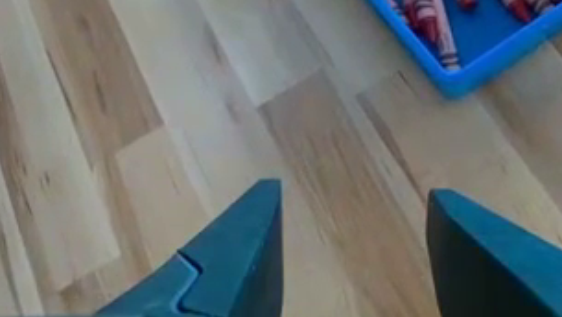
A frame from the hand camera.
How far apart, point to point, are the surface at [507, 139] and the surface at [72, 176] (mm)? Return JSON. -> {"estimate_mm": 211}
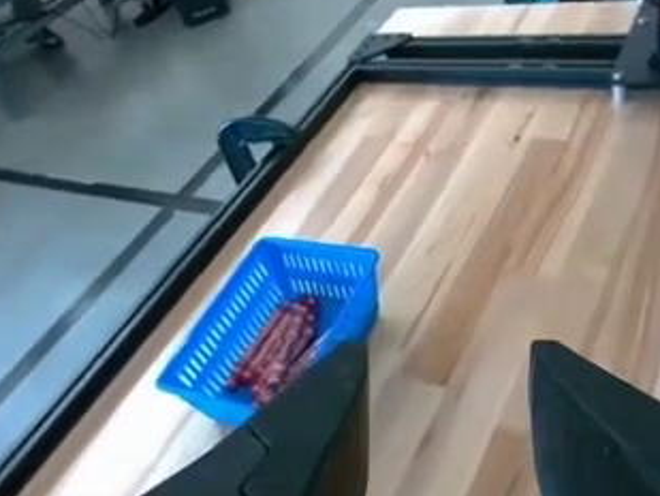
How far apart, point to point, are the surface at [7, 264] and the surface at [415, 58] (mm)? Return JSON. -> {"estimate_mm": 2087}
